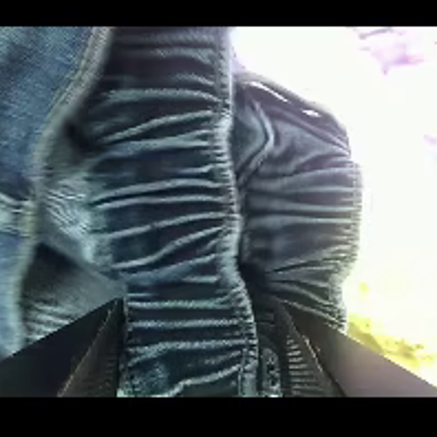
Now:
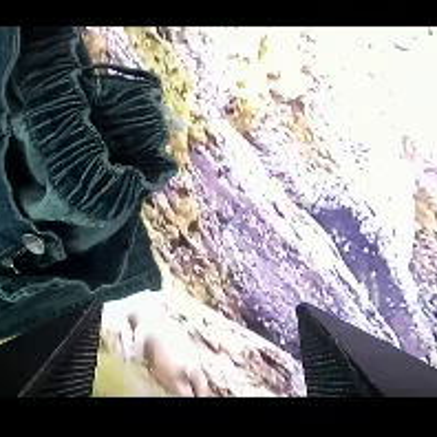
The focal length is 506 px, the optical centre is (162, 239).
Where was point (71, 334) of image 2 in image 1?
on the gripper
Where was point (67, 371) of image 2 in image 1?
on the gripper
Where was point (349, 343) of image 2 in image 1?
on the gripper
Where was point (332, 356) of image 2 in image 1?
on the gripper
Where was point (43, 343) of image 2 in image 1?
on the gripper
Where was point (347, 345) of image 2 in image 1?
on the gripper
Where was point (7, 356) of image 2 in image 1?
on the gripper
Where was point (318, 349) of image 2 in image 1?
on the gripper
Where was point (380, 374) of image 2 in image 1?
on the gripper
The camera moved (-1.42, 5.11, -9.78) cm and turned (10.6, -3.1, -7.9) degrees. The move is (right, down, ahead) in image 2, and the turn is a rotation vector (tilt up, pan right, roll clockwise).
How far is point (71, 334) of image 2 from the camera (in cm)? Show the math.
Match in image 1: it moves with the camera, so can't triangulate
Depth by eye ≈ 13.8 cm
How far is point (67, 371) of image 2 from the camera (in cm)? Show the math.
Match in image 1: it moves with the camera, so can't triangulate
Depth by eye ≈ 13.8 cm
